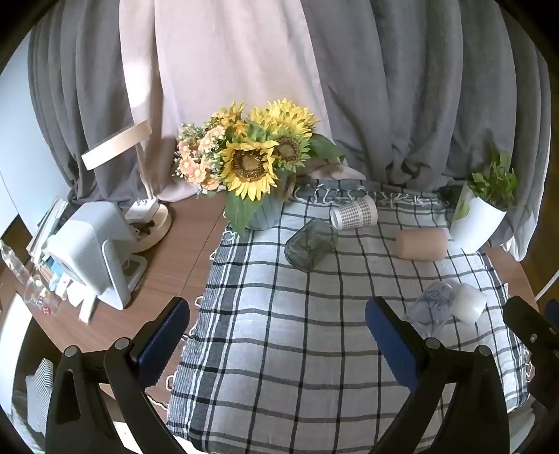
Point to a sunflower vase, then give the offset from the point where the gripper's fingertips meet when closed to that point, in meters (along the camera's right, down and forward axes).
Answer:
(260, 167), offset (-0.025, -0.139, 0.176)

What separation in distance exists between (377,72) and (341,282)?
1.409 feet

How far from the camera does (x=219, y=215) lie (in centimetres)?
54.6

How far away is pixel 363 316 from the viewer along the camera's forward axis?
0.32 metres

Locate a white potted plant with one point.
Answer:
(479, 216)

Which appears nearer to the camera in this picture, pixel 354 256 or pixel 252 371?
pixel 252 371

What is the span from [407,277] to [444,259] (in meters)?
0.13

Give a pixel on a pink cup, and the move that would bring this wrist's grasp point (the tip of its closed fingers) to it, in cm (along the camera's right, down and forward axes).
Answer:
(421, 243), offset (28.7, -2.2, 23.0)

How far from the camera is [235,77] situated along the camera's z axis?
0.37m

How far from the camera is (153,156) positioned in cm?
54.9

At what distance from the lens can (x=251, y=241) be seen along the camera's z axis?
464 millimetres

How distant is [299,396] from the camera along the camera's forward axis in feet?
0.79

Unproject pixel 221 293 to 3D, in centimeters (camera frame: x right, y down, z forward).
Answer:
(-10.1, 10.1, 37.2)

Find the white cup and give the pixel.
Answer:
(470, 302)

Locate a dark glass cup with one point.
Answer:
[311,244]

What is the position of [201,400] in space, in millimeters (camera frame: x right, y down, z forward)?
(-111, 239, 234)

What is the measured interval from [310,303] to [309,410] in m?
0.18

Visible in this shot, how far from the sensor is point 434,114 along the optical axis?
1.074ft

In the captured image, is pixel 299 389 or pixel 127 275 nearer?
pixel 299 389

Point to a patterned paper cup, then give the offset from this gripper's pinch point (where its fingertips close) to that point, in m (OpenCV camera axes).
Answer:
(354, 212), offset (0.166, -0.088, 0.306)

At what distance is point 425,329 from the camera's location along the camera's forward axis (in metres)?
0.23

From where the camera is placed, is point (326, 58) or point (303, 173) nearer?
point (326, 58)

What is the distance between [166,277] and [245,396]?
29.1 centimetres
